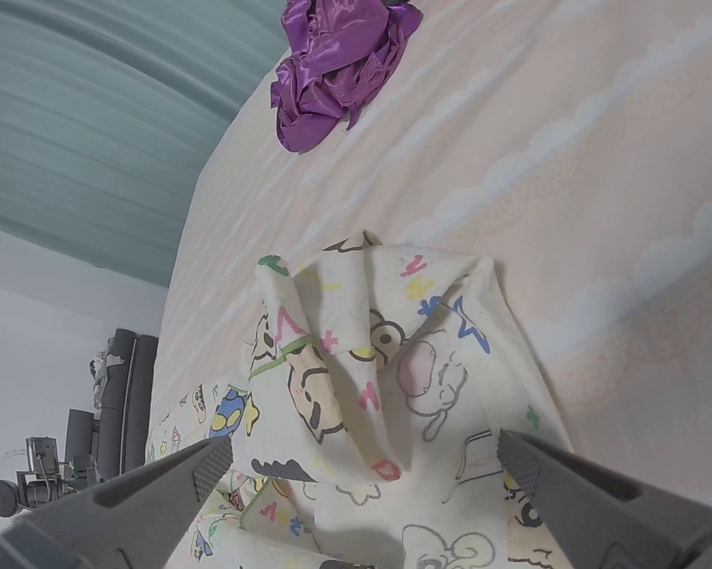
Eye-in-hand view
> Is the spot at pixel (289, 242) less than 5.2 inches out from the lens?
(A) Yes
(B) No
B
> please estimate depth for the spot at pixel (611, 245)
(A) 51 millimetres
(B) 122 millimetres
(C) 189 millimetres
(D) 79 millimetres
D
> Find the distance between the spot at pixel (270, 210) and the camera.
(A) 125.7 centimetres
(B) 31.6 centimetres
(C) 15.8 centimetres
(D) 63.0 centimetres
B
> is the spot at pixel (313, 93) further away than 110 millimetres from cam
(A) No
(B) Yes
B
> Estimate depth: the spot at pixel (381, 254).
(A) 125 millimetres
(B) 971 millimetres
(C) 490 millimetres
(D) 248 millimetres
A
